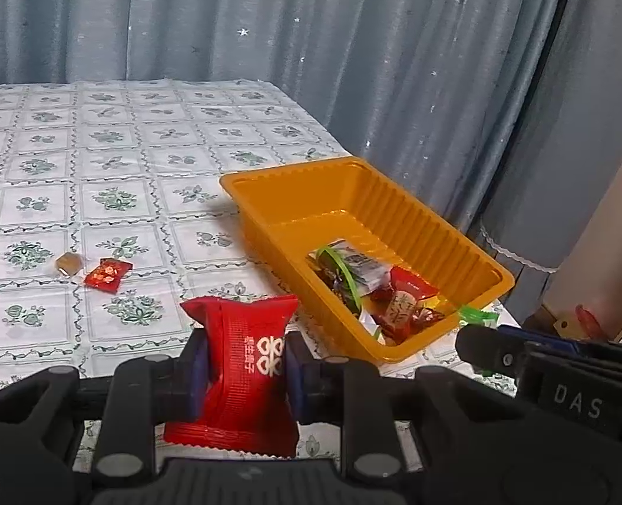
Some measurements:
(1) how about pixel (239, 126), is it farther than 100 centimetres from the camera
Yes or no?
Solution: no
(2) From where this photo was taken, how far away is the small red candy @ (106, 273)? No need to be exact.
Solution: 38 centimetres
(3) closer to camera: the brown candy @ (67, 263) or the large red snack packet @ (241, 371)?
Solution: the large red snack packet
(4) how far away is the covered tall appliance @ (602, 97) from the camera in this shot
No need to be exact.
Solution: 105 centimetres
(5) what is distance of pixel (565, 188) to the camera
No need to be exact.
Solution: 123 centimetres
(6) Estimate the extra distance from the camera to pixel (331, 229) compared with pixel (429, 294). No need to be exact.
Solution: 14 centimetres
